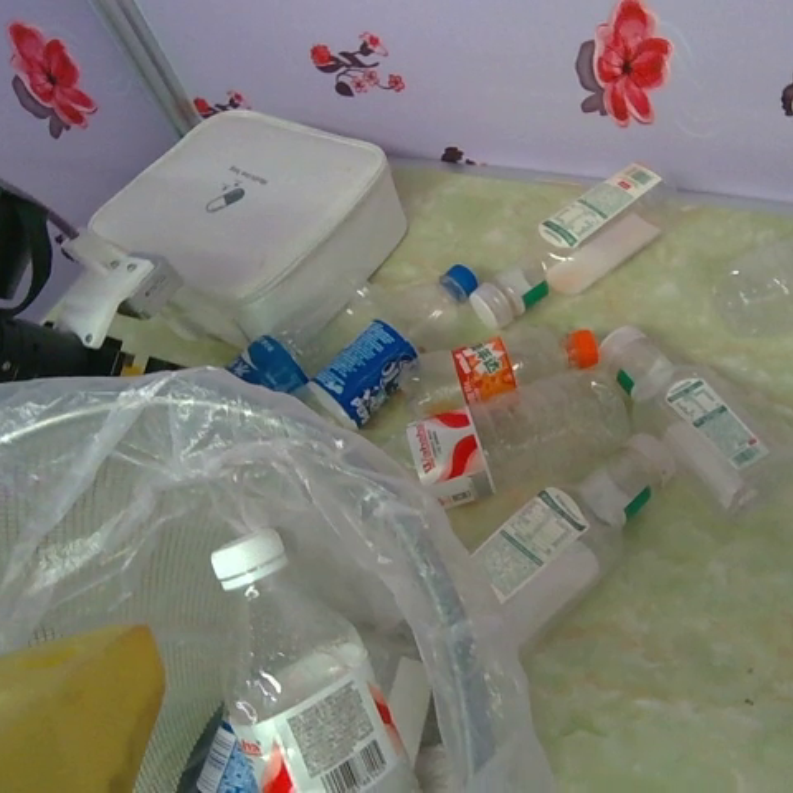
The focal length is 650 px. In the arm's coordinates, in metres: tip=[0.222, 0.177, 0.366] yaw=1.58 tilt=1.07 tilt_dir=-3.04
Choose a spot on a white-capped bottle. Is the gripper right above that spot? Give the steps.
White-capped bottle: pixel (296, 686)
Going straight down, the gripper lands: below the picture
Offset right in the picture ≈ -0.113 m
Offset up in the picture ≈ 0.038 m
Picture right, in the arm's axes = (cos(yaw), sin(yaw)) = (cos(1.58), sin(1.58)) = (-0.009, 1.000)
Picture up, in the arm's axes = (-sin(yaw), cos(yaw)) = (-1.000, -0.009)
Move = offset right × picture right + offset up × picture up = -0.113 × (-0.009, 1.000) + 0.038 × (-1.000, -0.009) = (-0.037, -0.113) m
New position = tip + move = (0.222, 0.177) + (-0.037, -0.113) = (0.185, 0.064) m
Length of the move = √((-0.037)² + (-0.113)²) = 0.119 m
Lined up (within 0.02 m)? 0.119 ≥ 0.02, so no
